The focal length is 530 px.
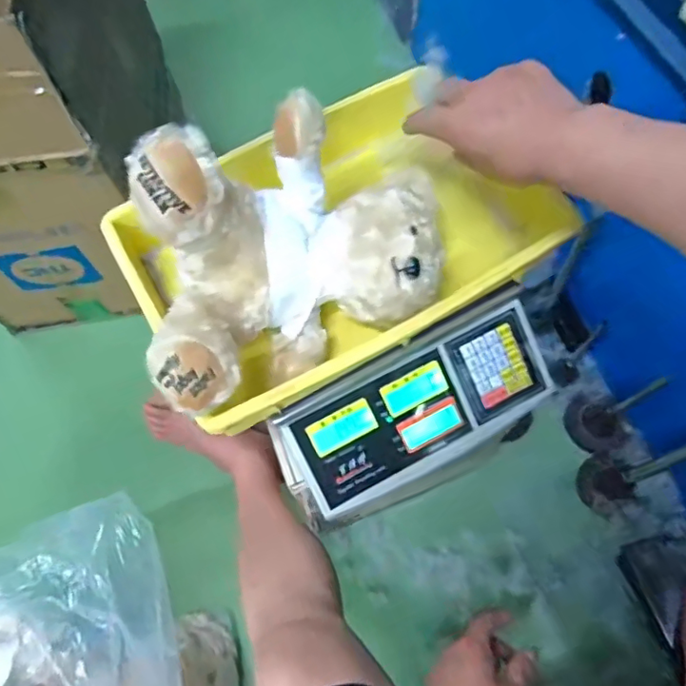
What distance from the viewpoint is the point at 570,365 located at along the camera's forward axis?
963 mm

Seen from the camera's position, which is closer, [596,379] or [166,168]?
[166,168]

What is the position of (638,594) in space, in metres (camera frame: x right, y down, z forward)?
(0.455, 0.386, 0.822)

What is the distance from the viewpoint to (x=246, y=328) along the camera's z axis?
16.64 inches

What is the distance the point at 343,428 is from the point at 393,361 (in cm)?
7.7

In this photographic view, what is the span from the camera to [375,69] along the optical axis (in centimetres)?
143.0

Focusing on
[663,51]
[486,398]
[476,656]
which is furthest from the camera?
[663,51]

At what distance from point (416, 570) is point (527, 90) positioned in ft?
2.275

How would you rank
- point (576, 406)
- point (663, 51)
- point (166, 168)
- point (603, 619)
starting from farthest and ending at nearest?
point (576, 406) > point (603, 619) > point (663, 51) > point (166, 168)

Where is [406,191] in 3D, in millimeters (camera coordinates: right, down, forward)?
(51, -120, 427)

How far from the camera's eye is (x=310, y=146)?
0.391 m

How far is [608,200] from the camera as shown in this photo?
33.7 cm

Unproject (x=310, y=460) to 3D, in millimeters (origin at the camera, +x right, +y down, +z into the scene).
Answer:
(-30, 108, 487)

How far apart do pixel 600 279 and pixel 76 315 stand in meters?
0.962

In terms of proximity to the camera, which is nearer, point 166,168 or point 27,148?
point 166,168

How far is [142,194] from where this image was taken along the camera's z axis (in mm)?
327

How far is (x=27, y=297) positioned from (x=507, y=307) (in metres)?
0.870

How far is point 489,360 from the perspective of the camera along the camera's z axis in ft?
1.711

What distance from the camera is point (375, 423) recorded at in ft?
1.624

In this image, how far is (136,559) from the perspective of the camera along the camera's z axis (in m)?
0.560

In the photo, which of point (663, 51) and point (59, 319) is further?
point (59, 319)

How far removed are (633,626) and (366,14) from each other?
158.1 centimetres

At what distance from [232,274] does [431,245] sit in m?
0.152
